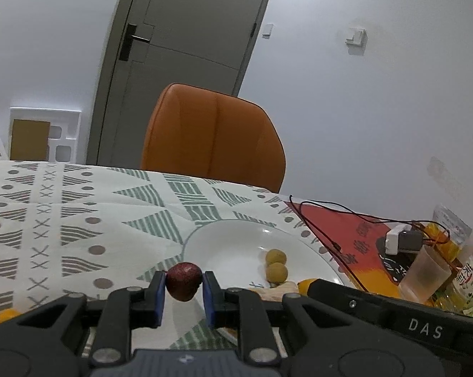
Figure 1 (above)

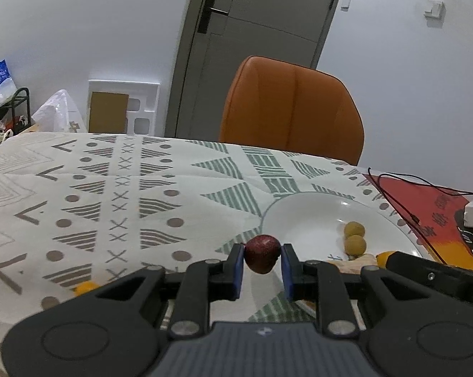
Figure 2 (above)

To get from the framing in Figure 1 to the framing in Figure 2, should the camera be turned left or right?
left

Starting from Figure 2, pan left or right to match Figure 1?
right

